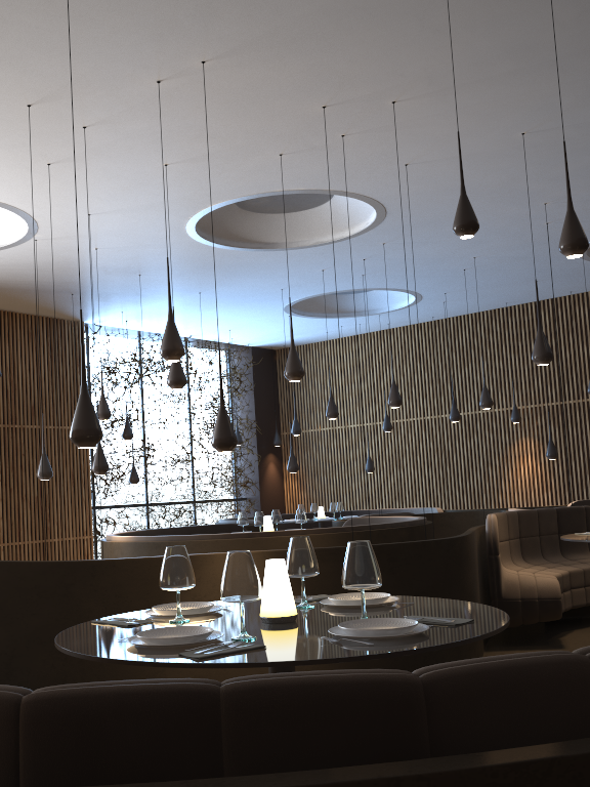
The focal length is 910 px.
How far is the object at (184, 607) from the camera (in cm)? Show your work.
Edges: (152, 611), (217, 607)
Physical span ≈ 27.6 cm
Apparent span = √((217 - 152)² + (611 - 607)²) = 65 px
Distance from the camera = focal length × physical span / apparent span = 910 × 27.6 / 65 = 386.4 cm
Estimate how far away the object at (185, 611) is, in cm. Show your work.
Edges: (151, 611), (220, 609)
Physical span ≈ 29.4 cm
Apparent span = √((220 - 151)² + (611 - 609)²) = 69 px
Distance from the camera = focal length × physical span / apparent span = 910 × 29.4 / 69 = 387.7 cm
